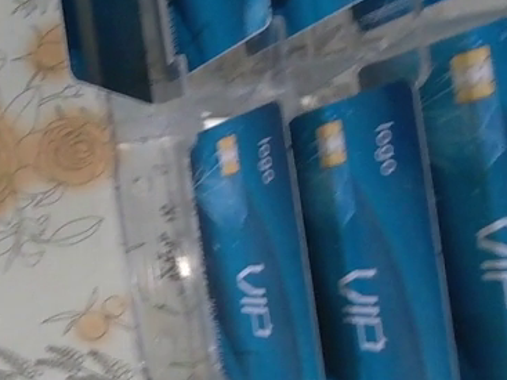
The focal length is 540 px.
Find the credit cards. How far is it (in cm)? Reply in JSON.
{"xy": [369, 254], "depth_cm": 13.6}
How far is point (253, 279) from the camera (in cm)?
15.7
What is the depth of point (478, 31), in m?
0.118
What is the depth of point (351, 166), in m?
0.136
